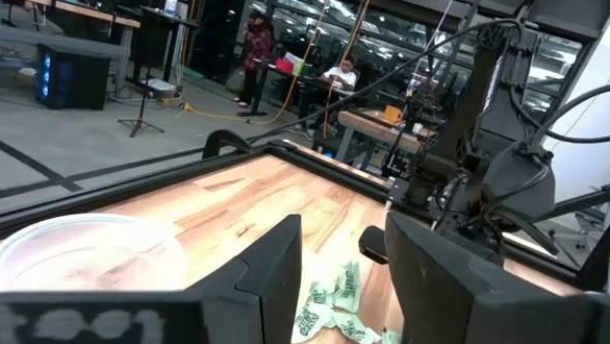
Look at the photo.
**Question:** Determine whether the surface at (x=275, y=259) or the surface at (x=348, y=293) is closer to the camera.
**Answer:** surface at (x=275, y=259)

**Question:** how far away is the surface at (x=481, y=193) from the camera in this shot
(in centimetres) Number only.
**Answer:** 32

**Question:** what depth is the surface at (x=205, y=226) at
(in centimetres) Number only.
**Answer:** 45

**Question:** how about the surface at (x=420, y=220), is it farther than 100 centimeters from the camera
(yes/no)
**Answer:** No

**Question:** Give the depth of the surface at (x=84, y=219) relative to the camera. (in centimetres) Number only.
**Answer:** 25

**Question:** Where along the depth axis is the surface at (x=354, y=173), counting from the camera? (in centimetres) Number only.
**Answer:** 85

